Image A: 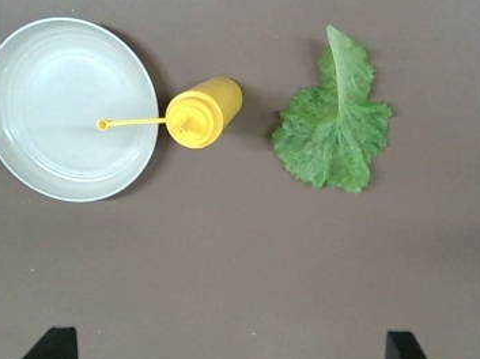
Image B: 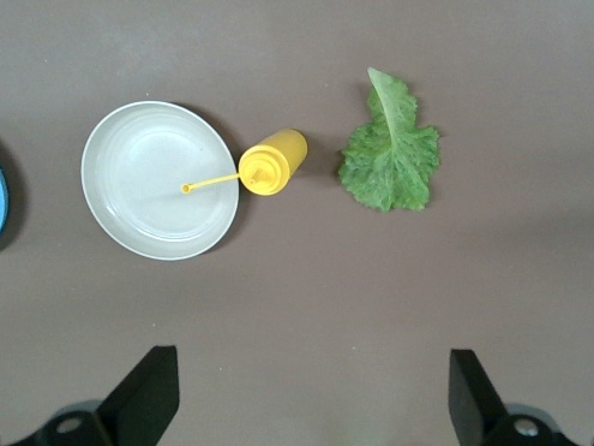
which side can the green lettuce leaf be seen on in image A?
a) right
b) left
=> a
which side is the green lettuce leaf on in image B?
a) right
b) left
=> a
